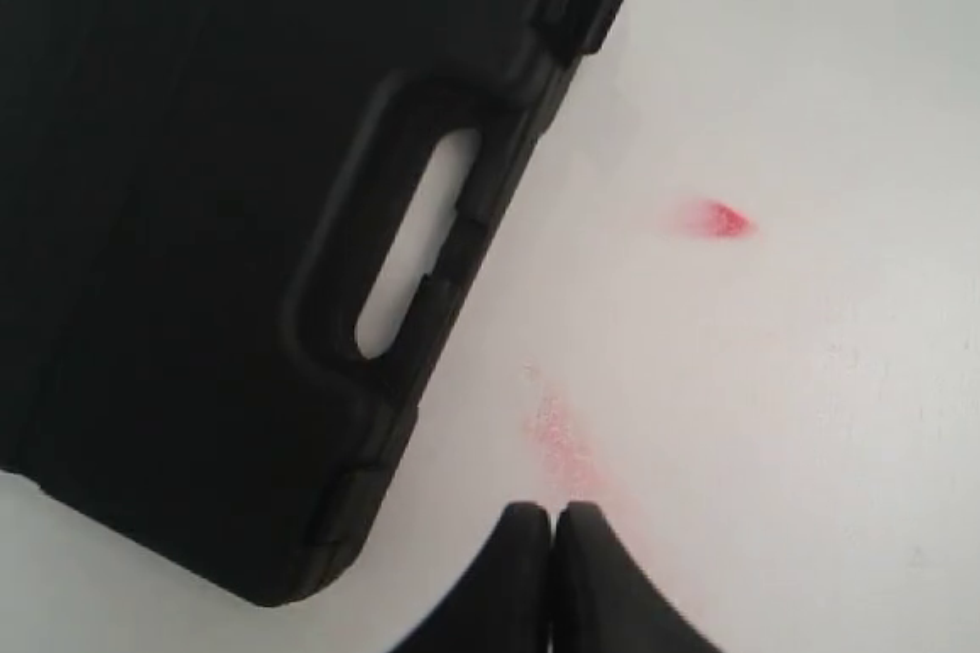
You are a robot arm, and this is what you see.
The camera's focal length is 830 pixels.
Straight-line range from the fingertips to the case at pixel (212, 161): 223 millimetres.
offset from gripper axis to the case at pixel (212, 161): Left: 110 millimetres; up: 42 millimetres.
